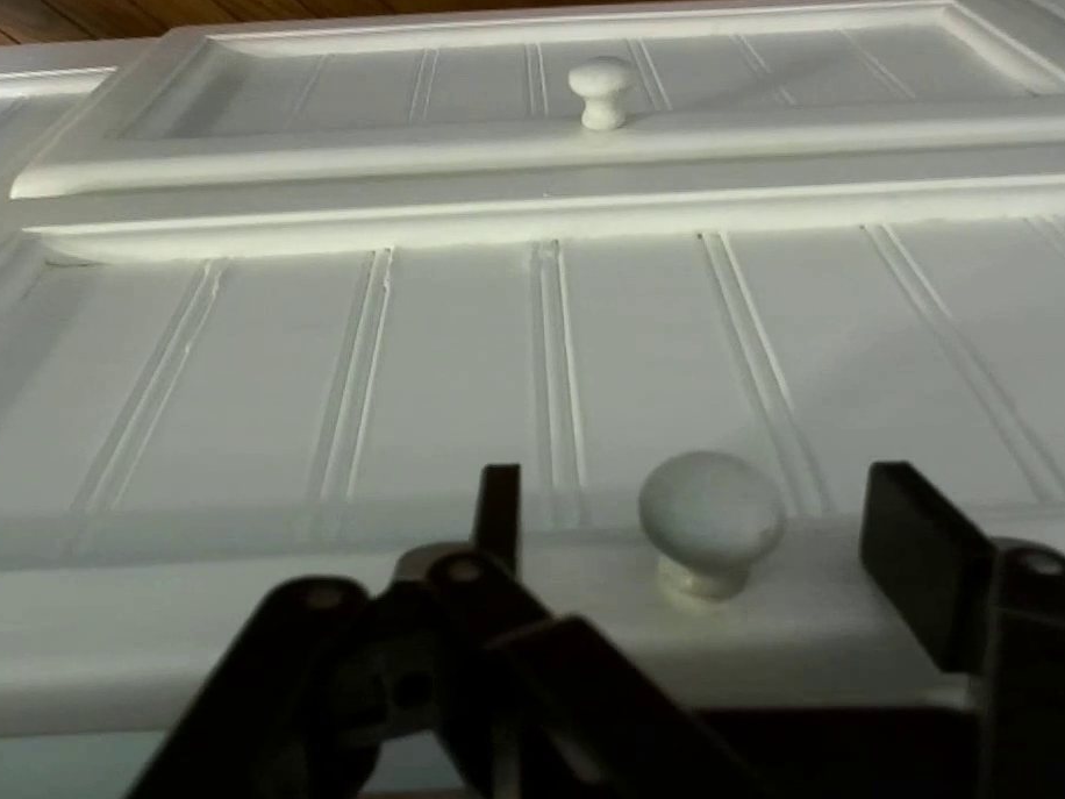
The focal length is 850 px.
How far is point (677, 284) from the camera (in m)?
0.280
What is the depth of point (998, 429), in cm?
21.5
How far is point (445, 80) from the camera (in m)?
0.454
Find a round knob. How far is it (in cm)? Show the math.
Location: (712, 513)
Endpoints: (687, 452), (740, 591)
Span in pixels = √((740 − 687)² + (591 − 452)²) = 149 px
Actual span ≈ 2.9 cm
Distance = focal length × actual span / span in pixels = 850 × 2.9 / 149 = 16.5 cm
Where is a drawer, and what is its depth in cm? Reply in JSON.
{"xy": [462, 370], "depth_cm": 24.5}
